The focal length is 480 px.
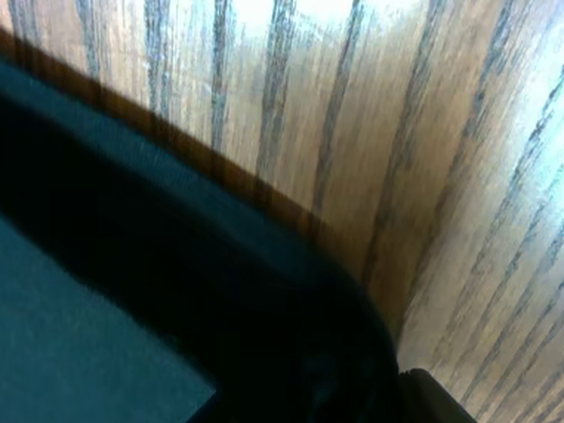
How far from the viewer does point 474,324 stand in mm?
93

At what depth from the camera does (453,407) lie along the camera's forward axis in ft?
0.233

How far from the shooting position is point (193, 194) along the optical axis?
91mm

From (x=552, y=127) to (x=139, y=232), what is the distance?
0.078 metres

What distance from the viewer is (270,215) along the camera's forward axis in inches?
3.60

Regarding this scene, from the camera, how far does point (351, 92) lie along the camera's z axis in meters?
0.074

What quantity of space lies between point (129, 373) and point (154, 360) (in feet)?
0.039

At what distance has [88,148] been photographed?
0.300 feet

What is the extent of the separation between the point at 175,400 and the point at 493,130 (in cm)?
10.5

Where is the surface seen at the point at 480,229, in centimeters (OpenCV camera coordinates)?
(3.5, 0.3, 8.1)

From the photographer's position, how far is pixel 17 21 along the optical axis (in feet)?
0.273

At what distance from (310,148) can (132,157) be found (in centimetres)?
3.3

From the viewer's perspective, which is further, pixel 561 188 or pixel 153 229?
pixel 153 229

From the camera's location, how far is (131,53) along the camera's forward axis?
0.265ft

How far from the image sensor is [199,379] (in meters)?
0.122

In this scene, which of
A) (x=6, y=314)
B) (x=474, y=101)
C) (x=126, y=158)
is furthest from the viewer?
(x=6, y=314)

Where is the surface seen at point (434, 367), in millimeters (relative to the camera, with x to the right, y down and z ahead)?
(34, 34, 102)

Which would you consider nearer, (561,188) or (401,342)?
(561,188)

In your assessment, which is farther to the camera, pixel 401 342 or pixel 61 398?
pixel 61 398

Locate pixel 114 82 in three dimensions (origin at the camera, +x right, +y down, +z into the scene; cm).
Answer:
(-2.8, -2.2, 8.5)

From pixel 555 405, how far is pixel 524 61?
7.8 centimetres

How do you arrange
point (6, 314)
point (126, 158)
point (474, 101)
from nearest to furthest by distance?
point (474, 101)
point (126, 158)
point (6, 314)
